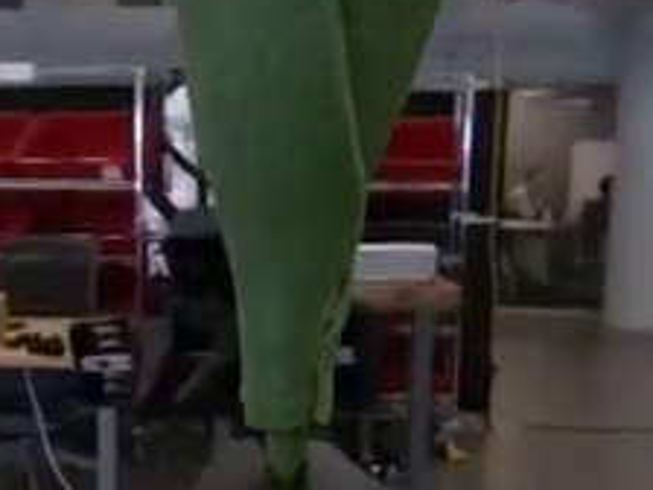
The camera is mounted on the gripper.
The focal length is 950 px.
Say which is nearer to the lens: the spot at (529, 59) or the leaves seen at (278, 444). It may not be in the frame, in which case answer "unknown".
leaves seen at (278, 444)
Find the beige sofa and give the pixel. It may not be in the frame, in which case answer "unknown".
unknown
